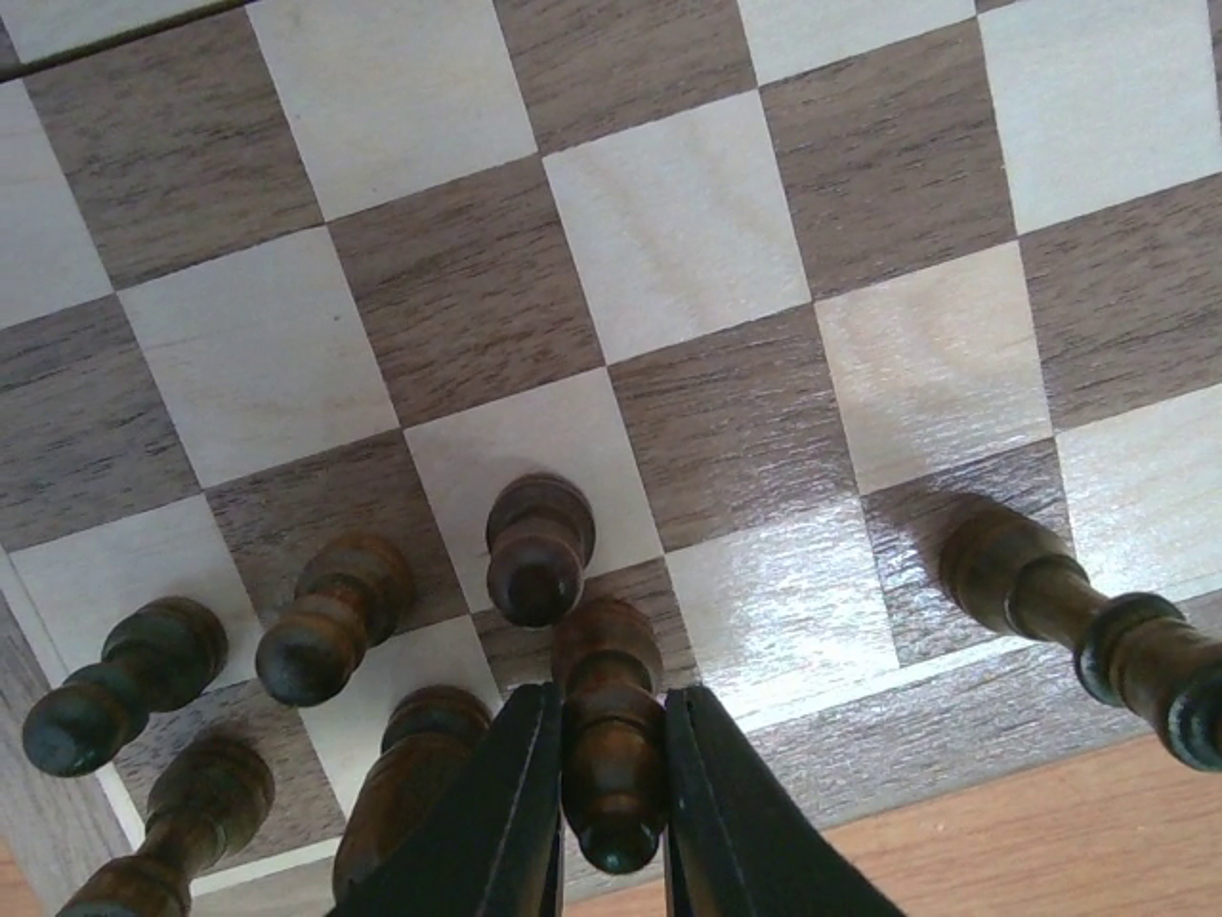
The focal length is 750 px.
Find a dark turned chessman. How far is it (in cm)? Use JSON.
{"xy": [163, 654], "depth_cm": 10.1}
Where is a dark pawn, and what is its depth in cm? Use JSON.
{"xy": [358, 587], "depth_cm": 9.9}
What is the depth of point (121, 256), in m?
0.101
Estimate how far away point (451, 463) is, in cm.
10.8
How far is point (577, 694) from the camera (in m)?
0.089
